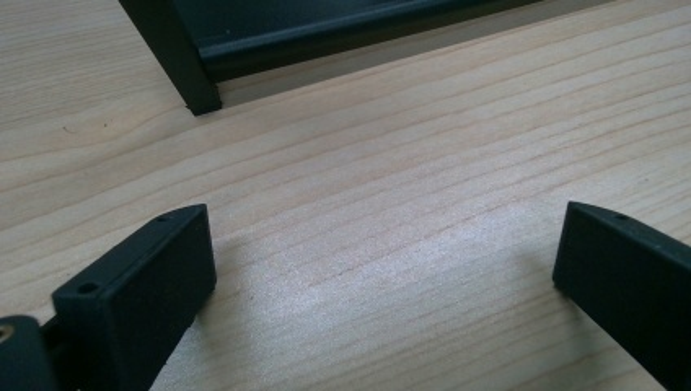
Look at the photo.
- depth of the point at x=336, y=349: 2.4 inches
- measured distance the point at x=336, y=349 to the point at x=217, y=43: 2.7 inches
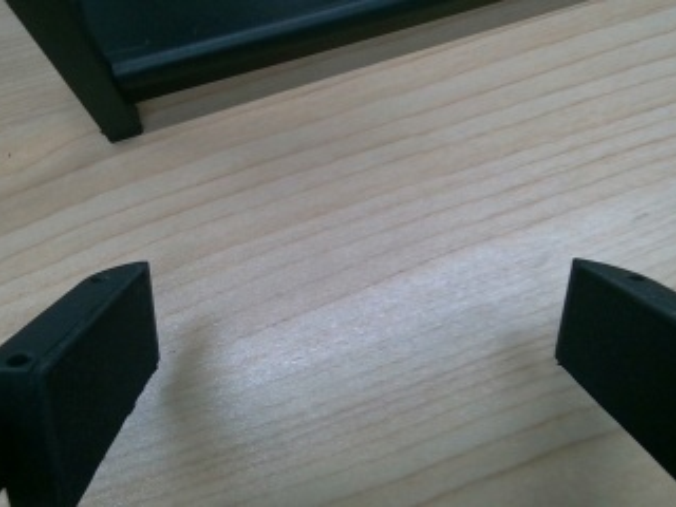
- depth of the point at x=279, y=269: 3.2 inches
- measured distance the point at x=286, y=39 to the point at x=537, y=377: 3.1 inches
